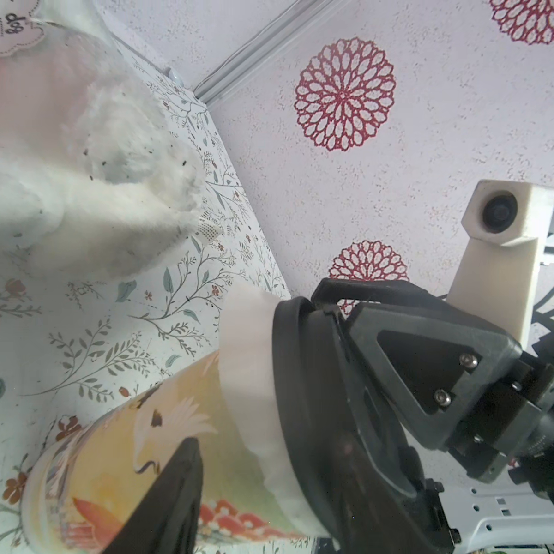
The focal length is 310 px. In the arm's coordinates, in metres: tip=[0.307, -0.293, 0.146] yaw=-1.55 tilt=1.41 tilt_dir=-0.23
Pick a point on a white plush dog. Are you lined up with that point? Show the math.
White plush dog: at (65, 177)
Spot straight below the gripper: (108, 490)
Error right in the picture ≈ -0.079 m
Error up in the picture ≈ 0.125 m
Picture right, in the arm's axes = (cos(yaw), sin(yaw)) = (cos(-1.55), sin(-1.55)) = (0.021, -1.000)
Picture up, in the arm's axes = (-sin(yaw), cos(yaw)) = (1.000, 0.021)
Move = error right × picture right + error up × picture up = -0.079 × (0.021, -1.000) + 0.125 × (1.000, 0.021) = (0.123, 0.082) m
New position = tip + move = (0.307, -0.293) + (0.123, 0.082) = (0.430, -0.211) m
Length of the move = √(0.123² + 0.082²) = 0.148 m
Lined up (within 0.02 m)? 0.148 ≥ 0.02, so no
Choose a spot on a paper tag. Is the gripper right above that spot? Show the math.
Paper tag: at (22, 33)
Spot straight below the gripper: (108, 490)
Error right in the picture ≈ -0.143 m
Error up in the picture ≈ 0.197 m
Picture right, in the arm's axes = (cos(yaw), sin(yaw)) = (cos(-1.55), sin(-1.55)) = (0.021, -1.000)
Picture up, in the arm's axes = (-sin(yaw), cos(yaw)) = (1.000, 0.021)
Move = error right × picture right + error up × picture up = -0.143 × (0.021, -1.000) + 0.197 × (1.000, 0.021) = (0.194, 0.147) m
New position = tip + move = (0.307, -0.293) + (0.194, 0.147) = (0.501, -0.146) m
Length of the move = √(0.194² + 0.147²) = 0.243 m
Lined up (within 0.02 m)? 0.243 ≥ 0.02, so no
